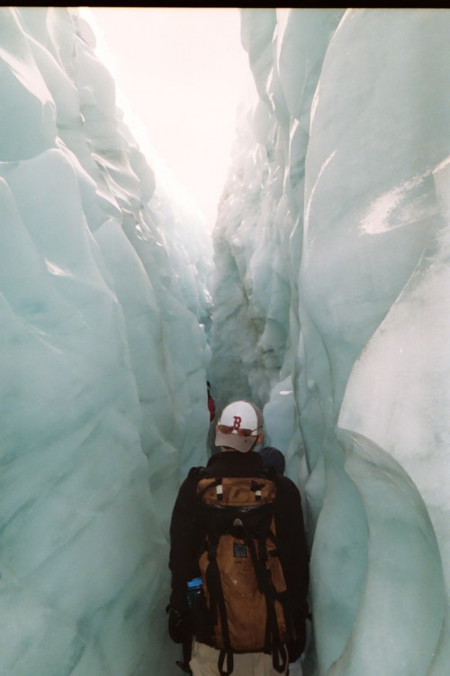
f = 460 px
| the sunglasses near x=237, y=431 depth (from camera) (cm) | 167 |
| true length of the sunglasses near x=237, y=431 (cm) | 15 |
